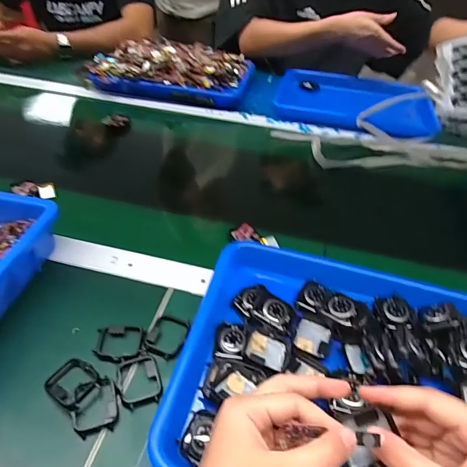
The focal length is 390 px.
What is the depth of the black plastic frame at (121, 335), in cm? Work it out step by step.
Opposite edges: (92, 349), (144, 349)
Real span ≈ 5.0 cm
Span in the image = 144 − 92 = 52 px
Depth = focal length × real span / span in the image = 390 × 5.0 / 52 = 37.5 cm
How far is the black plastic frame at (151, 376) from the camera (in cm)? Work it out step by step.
Opposite edges: (132, 359), (145, 405)
Real span ≈ 4.4 cm
Span in the image = √((145 − 132)² + (405 − 359)²) = 48 px
Depth = focal length × real span / span in the image = 390 × 4.4 / 48 = 35.8 cm
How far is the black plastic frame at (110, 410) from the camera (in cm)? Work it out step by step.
Opposite edges: (117, 389), (75, 432)
Real span ≈ 5.2 cm
Span in the image = √((117 − 75)² + (432 − 389)²) = 60 px
Depth = focal length × real span / span in the image = 390 × 5.2 / 60 = 33.8 cm
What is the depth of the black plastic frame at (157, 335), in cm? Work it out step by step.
Opposite edges: (174, 317), (157, 356)
Real span ≈ 4.3 cm
Span in the image = √((174 − 157)² + (356 − 317)²) = 43 px
Depth = focal length × real span / span in the image = 390 × 4.3 / 43 = 39.0 cm
